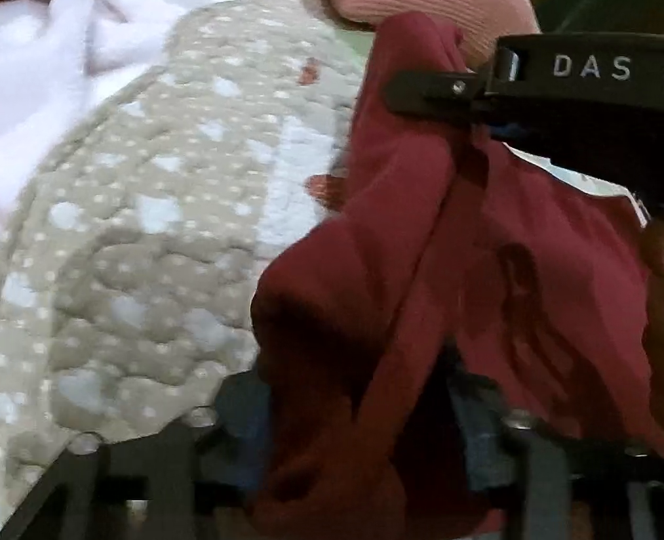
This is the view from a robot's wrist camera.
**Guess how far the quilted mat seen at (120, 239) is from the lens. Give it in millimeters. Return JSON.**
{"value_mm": 125}

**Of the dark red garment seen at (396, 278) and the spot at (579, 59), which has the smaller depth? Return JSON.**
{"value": "spot at (579, 59)"}

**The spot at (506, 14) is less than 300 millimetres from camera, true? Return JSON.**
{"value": false}

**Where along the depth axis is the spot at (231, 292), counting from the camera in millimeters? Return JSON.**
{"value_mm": 141}

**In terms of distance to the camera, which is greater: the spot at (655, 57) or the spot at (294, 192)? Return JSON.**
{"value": "spot at (294, 192)"}

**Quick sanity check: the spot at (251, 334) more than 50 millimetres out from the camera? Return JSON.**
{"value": true}

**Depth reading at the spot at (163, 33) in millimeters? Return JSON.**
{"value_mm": 194}

